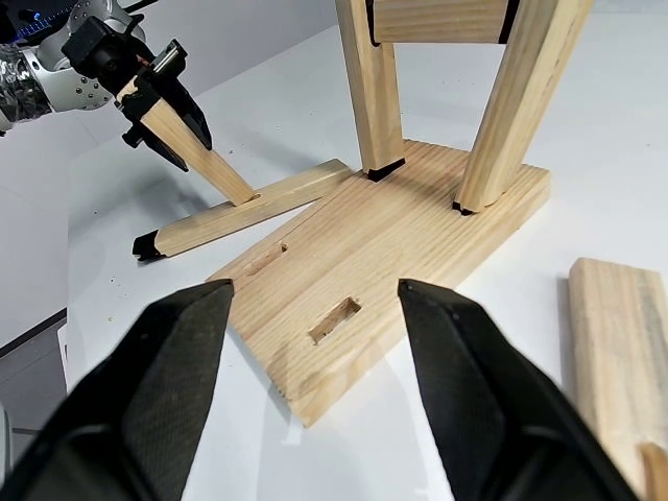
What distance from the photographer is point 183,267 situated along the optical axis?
0.31 meters

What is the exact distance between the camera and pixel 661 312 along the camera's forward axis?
0.14 meters

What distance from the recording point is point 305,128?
0.45 metres

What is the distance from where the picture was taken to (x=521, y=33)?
0.15m

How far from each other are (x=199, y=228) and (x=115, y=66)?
0.14 m

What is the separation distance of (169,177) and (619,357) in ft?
1.70

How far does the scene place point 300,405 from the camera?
163 mm

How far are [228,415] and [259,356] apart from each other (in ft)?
0.14

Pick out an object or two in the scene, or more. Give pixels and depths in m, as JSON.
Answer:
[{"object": "short crossbar", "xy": [197, 157], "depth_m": 0.280}]

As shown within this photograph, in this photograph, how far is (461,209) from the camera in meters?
0.22

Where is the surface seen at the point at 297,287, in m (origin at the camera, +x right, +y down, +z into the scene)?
(-0.021, 0.013, 0.217)

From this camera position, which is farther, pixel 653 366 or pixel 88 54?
pixel 88 54

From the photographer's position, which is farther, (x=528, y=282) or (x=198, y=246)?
(x=198, y=246)

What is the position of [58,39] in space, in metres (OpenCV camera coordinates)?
(-0.250, -0.214, 0.287)

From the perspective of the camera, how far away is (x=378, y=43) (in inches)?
8.51

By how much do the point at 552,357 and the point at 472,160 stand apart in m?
0.12

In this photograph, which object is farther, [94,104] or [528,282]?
[94,104]

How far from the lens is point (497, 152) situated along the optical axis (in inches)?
7.25
